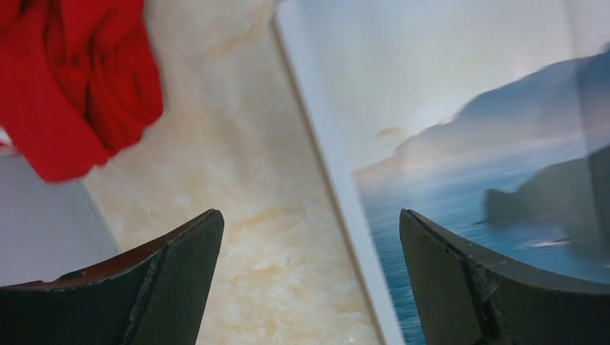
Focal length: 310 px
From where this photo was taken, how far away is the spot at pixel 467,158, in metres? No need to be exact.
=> 0.23
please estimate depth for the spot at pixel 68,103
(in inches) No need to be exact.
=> 8
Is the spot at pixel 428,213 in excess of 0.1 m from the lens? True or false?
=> true
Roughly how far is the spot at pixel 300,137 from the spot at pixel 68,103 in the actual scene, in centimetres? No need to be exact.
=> 16
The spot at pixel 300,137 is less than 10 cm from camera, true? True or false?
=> false
